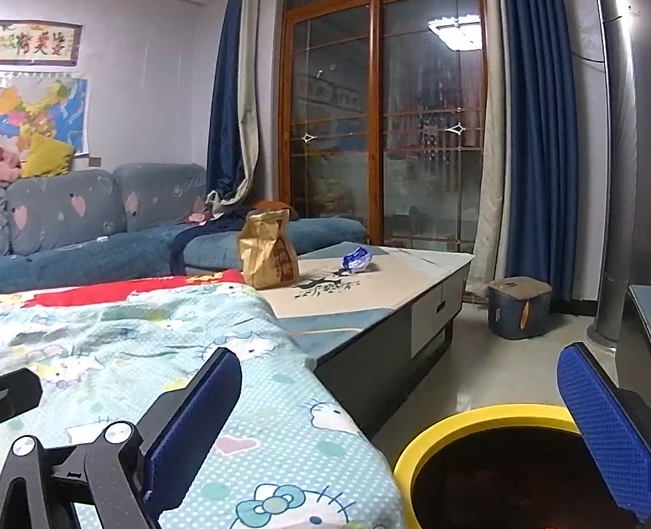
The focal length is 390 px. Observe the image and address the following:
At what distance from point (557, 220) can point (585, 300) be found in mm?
496

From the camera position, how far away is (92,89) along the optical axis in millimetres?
2566

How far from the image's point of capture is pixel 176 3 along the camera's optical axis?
2991 millimetres

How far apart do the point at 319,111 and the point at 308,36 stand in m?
0.652

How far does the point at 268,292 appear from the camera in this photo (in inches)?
47.43

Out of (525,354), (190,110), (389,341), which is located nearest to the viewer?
(389,341)

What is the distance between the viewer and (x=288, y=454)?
276 millimetres

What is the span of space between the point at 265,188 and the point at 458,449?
9.248 feet

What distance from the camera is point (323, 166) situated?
289.6cm

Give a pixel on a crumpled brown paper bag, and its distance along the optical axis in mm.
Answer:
(266, 249), 1225 mm

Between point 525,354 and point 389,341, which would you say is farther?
point 525,354

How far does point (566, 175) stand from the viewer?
1668 millimetres

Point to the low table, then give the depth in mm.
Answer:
(394, 288), 1211 mm

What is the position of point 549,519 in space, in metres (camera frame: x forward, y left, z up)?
(0.354, -0.264, -0.332)

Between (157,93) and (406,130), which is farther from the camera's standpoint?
(157,93)

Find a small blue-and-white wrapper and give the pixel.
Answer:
(357,260)

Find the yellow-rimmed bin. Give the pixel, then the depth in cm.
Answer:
[445,433], 36.9 cm

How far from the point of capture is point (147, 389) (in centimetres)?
37.1

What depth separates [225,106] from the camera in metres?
2.809

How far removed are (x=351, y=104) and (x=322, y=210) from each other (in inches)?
33.02

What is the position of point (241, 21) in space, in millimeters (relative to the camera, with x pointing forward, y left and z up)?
(2686, 769, 1944)
